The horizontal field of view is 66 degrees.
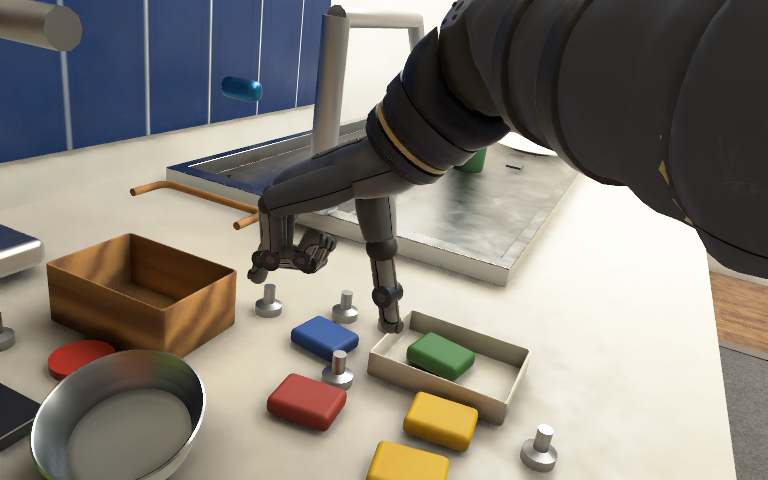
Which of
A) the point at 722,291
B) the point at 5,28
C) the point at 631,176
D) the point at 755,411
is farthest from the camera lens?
the point at 722,291

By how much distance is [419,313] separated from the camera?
2.034 feet

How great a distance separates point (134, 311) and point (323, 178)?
0.25 metres

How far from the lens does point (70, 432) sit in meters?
0.42

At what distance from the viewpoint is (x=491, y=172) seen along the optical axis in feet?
4.21

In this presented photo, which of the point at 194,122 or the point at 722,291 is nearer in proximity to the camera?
the point at 194,122

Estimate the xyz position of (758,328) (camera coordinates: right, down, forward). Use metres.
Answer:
(1.764, 0.417, 2.813)

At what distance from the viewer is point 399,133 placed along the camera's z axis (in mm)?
338

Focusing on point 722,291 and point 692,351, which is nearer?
point 692,351

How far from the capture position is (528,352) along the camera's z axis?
577 mm

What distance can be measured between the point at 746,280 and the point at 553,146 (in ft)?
12.25

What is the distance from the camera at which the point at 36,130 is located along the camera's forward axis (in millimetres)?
978

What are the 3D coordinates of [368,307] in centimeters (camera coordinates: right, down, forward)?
(-1.7, 7.5, 66.7)

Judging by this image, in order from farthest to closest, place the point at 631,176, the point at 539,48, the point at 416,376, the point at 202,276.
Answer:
the point at 202,276
the point at 416,376
the point at 539,48
the point at 631,176

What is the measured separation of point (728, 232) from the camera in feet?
0.41

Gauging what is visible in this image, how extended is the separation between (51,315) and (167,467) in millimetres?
262

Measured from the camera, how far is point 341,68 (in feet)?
2.49

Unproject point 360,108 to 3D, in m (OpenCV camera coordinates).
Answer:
(-0.081, -0.452, 2.051)

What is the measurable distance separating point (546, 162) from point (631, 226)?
0.41m

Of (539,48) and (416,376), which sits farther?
(416,376)

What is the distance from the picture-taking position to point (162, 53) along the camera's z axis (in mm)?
1175

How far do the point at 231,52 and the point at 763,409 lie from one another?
7.071 feet

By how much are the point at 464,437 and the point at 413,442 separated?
4.1cm
